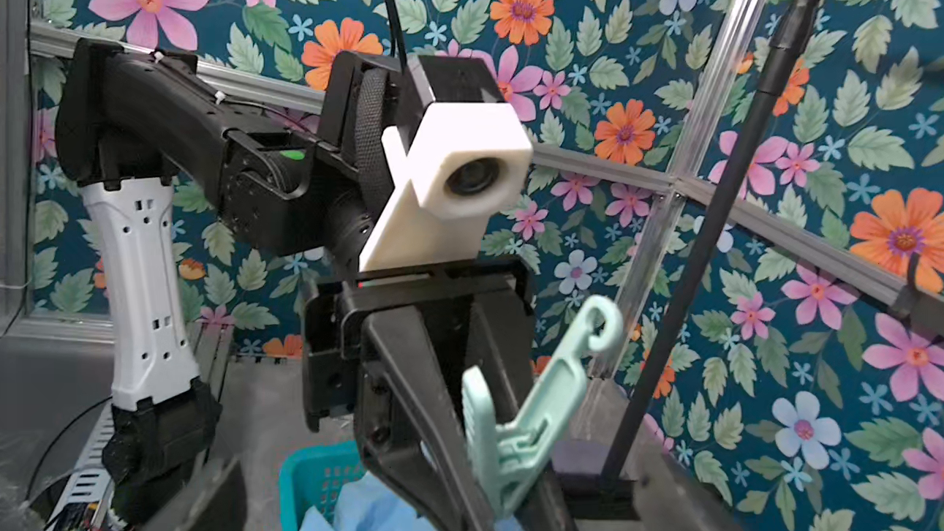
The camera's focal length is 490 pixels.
Prompt: Is the pale green clothespin at [523, 427] located on the left relative to the gripper in this image? Yes or no?
Response: No

Prompt: What is the forward (approach-axis) distance from the jaw tips to the pale green clothespin at [523, 427]? No need to be exact. Don't use digits.
Response: Four centimetres

